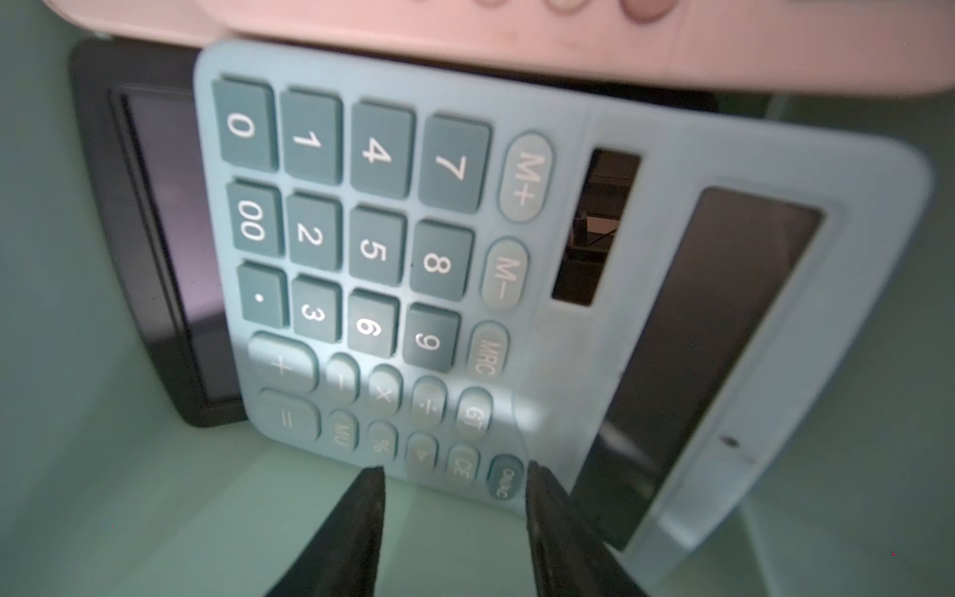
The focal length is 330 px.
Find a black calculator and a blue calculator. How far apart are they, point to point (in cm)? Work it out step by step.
Black calculator: at (155, 259), depth ≈ 10.2 cm
Blue calculator: at (394, 259), depth ≈ 8.4 cm
Offset across the image ≈ 7.7 cm
Depth offset = 10.2 - 8.4 = 1.8 cm
Straight-line distance = √(offset across the image² + depth offset²) = √(7.7² + 1.8²) = 7.9 cm
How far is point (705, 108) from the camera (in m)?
0.065
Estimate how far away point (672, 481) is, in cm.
8.5
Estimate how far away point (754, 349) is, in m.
0.068
